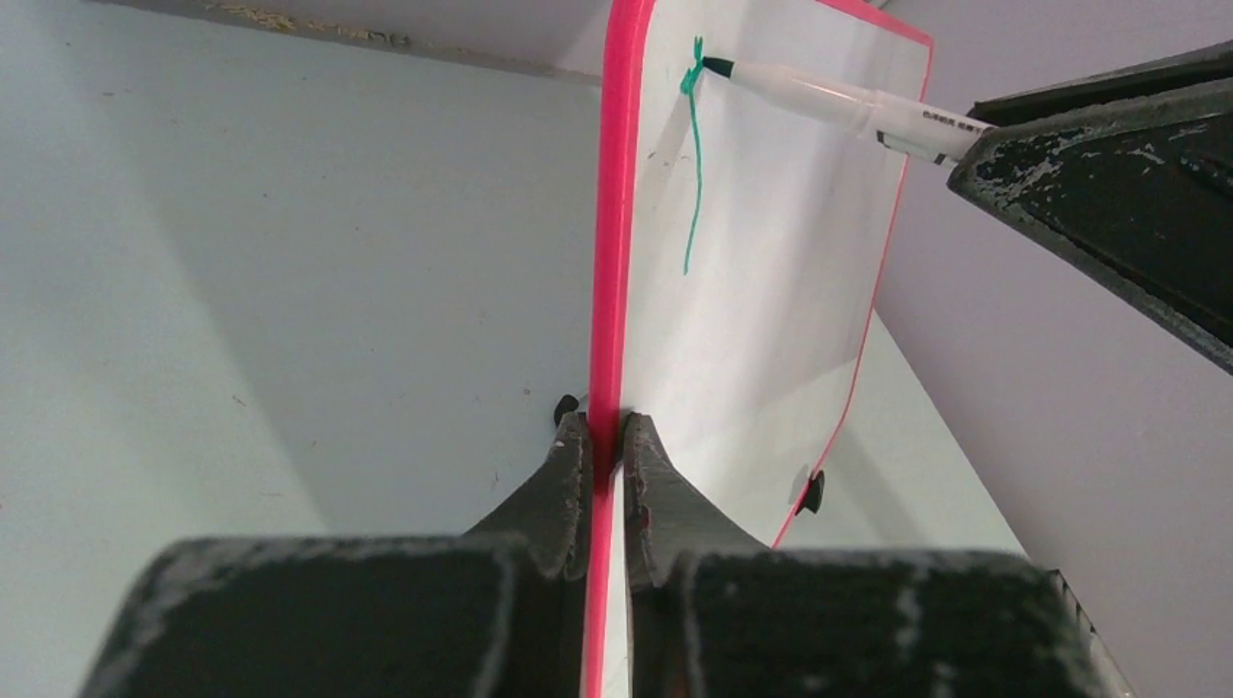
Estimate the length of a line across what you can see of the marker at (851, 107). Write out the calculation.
Actual size ≈ 5.9 cm
Edge pixels: (705, 61), (970, 146)
Size in pixels = √((970 − 705)² + (146 − 61)²) = 278 px
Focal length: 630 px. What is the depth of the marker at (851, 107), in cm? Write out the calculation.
Distance = focal length × actual size / size in pixels = 630 × 5.9 / 278 = 13.4 cm
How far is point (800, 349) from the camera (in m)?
0.292
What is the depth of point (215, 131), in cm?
30.8
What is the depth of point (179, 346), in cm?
25.0
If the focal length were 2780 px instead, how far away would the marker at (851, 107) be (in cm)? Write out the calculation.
Distance = focal length × actual size / size in pixels = 2780 × 5.9 / 278 = 59.0 cm
